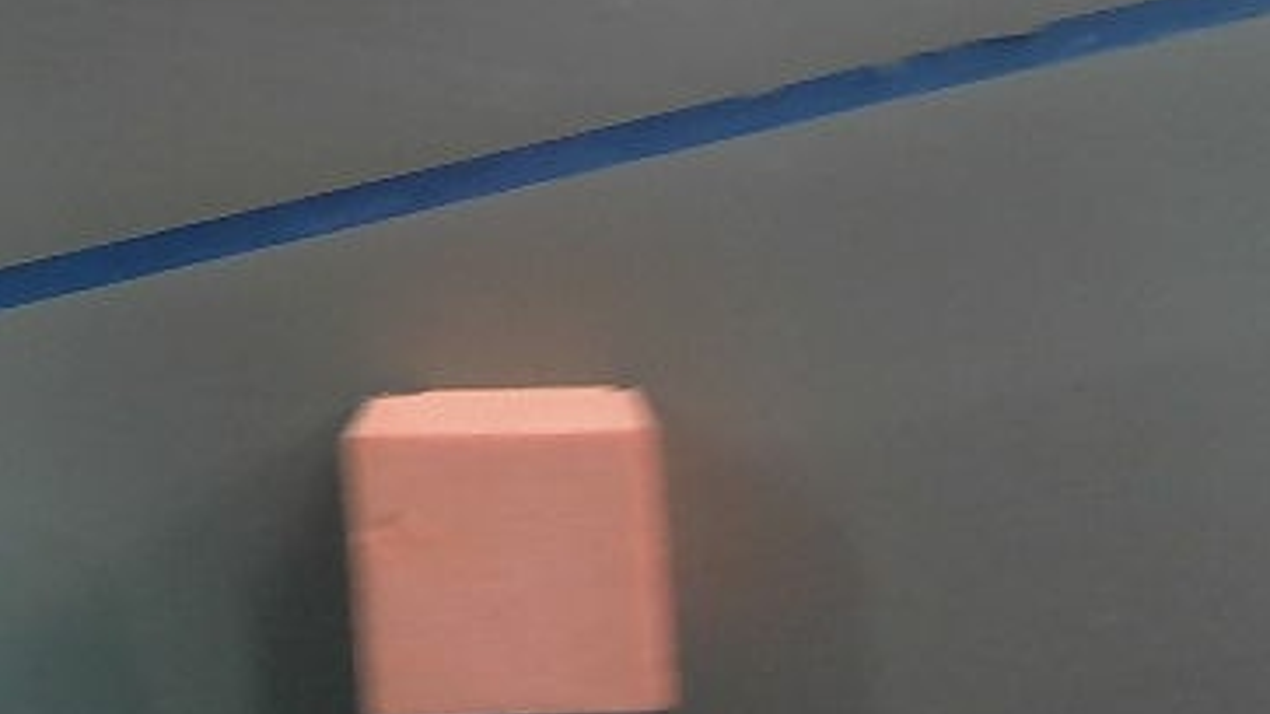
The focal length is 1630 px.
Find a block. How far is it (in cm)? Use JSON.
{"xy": [502, 509], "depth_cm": 31.7}
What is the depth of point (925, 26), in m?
0.361
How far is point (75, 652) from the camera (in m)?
0.369
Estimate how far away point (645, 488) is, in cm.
32.1
